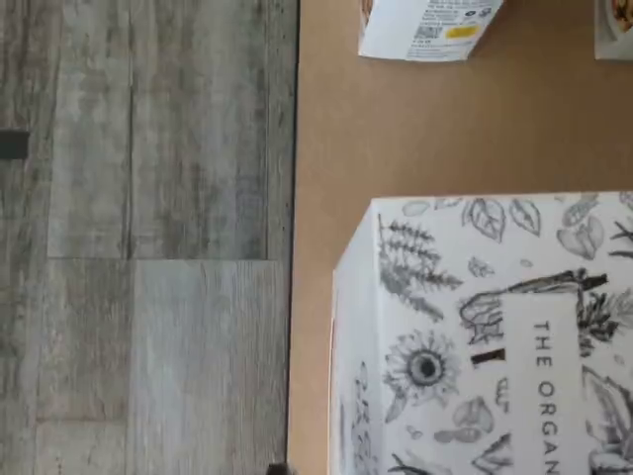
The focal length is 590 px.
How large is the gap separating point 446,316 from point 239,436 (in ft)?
0.897

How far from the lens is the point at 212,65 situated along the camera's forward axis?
1.280ft

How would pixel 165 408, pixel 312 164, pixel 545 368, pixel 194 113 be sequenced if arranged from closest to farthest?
1. pixel 545 368
2. pixel 312 164
3. pixel 165 408
4. pixel 194 113

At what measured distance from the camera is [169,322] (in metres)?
0.368

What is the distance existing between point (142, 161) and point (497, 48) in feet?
0.728

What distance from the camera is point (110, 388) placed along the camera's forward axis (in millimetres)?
361

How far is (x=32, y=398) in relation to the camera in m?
0.358

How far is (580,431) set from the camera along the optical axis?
11.4cm

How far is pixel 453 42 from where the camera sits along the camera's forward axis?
0.292 m

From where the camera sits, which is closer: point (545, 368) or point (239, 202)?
point (545, 368)

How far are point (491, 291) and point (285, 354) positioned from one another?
264mm

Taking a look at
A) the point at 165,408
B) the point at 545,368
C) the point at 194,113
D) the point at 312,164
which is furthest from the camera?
the point at 194,113

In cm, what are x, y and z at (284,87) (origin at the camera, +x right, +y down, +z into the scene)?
(-2.7, -10.5, 39.1)

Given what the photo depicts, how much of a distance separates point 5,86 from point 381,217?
34.9cm

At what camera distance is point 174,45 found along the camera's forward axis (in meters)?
0.391

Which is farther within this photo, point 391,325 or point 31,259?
point 31,259

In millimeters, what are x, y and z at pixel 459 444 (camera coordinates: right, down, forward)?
(26, 38, 116)

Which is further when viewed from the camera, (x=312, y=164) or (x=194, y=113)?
(x=194, y=113)

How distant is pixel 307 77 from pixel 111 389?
0.710ft

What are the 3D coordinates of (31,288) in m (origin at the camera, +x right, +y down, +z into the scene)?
(-0.179, 0.024, 0.366)

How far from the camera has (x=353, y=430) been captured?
0.157m

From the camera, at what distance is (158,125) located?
384 millimetres

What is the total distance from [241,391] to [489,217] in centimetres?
27.4
